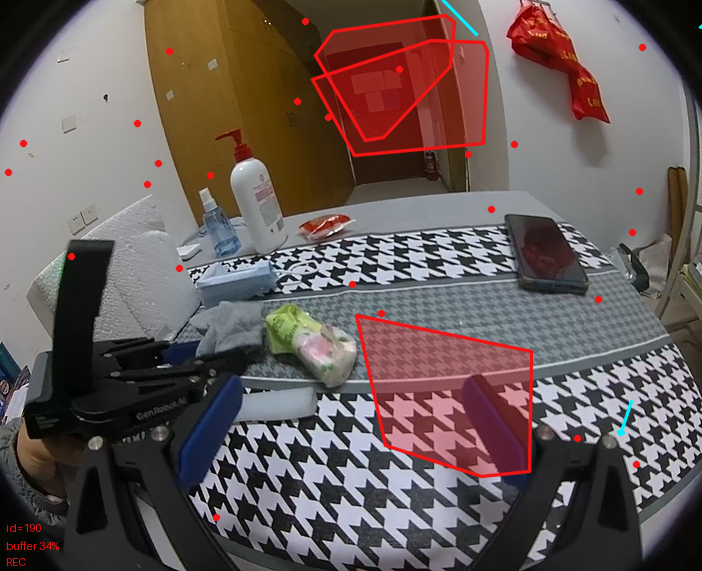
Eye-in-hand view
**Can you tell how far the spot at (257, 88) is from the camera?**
The camera is 1206 mm from the spot at (257, 88).

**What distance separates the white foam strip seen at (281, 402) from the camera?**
165 mm.

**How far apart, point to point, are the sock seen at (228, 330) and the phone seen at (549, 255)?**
Approximately 318 mm.

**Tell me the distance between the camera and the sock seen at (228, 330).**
Estimated at 207 mm.

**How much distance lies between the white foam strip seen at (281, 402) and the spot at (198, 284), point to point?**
Roughly 179 mm.

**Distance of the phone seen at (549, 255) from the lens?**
It's about 224 mm away.

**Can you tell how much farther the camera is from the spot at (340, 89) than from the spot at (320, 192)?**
The gap is 595 mm.

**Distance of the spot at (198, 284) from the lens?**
Maybe 264 mm.

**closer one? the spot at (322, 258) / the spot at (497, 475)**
I'd say the spot at (497, 475).

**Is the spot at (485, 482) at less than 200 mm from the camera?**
Yes.

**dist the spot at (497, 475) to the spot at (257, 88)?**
About 1892 mm.

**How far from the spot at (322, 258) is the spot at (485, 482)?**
That's roughly 301 mm.

